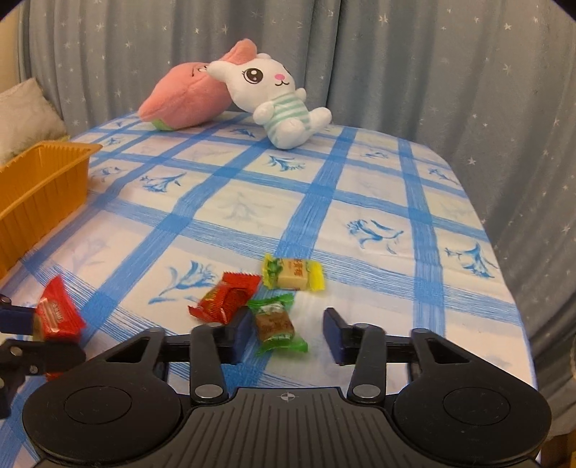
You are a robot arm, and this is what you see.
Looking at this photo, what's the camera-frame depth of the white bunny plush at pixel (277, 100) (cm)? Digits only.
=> 34.6
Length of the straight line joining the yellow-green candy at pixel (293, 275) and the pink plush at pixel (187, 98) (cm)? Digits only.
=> 38.0
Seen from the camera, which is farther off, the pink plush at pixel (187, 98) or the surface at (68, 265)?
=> pink plush at pixel (187, 98)
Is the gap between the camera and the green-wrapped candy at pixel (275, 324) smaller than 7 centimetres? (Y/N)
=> N
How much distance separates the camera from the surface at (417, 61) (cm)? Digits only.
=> 44.8
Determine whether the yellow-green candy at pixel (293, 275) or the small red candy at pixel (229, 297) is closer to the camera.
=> small red candy
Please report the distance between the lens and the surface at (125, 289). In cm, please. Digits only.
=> 17.8
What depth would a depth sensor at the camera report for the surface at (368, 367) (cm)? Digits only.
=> 6.7
